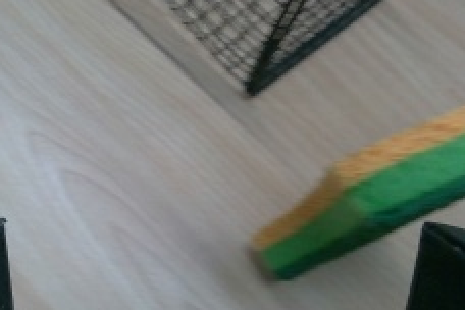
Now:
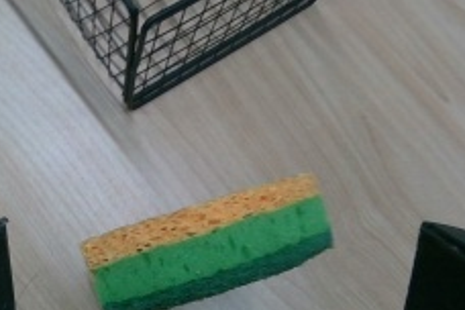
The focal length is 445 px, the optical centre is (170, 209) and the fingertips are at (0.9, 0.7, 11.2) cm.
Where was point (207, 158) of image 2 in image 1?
[325, 135]
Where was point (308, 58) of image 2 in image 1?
[392, 43]
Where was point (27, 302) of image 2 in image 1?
[191, 277]
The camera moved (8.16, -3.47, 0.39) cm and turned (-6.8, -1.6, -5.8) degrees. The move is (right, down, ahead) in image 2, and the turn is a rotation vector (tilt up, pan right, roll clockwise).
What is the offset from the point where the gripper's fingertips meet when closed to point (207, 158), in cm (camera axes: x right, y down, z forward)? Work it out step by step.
Same point in image 1: (325, 135)
Lens distortion: small
Corrected for the turn = (325, 135) rotated by (6.8, 1.6, 5.8) degrees = (353, 96)
Parallax in x = 353 - 207 = 146 px
Pixels from centre = 353 - 170 = 183 px
Depth = (focal length · move right - pixels from centre · move ahead) / parallax = (445 · 8.16 - 183 · 0.39) / 146 = (3631.2 - 71.37) / 146 = 3559.83 / 146 = 24.4 cm
Right of the camera = (x - centre x) · depth / focal length = (207 - 170) · 24.4 / 445 = 2.0 cm
Down from the camera = (y - centre y) · depth / focal length = (158 - 209) · 24.4 / 445 = -2.8 cm
From the fingertips = (right, down, depth) - fingertips = (2.0, -2.8, 24.4) - (0.9, 0.7, 11.2) = (1.1, -3.5, 13.2) cm
Is that point where the fingertips would close? no
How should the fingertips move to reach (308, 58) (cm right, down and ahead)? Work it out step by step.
Same point in image 1: (392, 43)
Lens distortion: small
Corrected for the turn = (392, 43) rotated by (6.8, 1.6, 5.8) degrees = (439, 3)
Parallax in x = 439 - 308 = 131 px
Pixels from centre = 439 - 170 = 269 px
Depth = (focal length · move right - pixels from centre · move ahead) / parallax = (445 · 8.16 - 269 · 0.39) / 131 = (3631.2 - 104.91) / 131 = 3526.29 / 131 = 26.9 cm
Right of the camera = (x - centre x) · depth / focal length = (308 - 170) · 26.9 / 445 = 8.3 cm
Down from the camera = (y - centre y) · depth / focal length = (58 - 209) · 26.9 / 445 = -9.1 cm
From the fingertips = (right, down, depth) - fingertips = (8.3, -9.1, 26.9) - (0.9, 0.7, 11.2) = (7.4, -9.8, 15.7) cm
Is that point where the fingertips would close? no
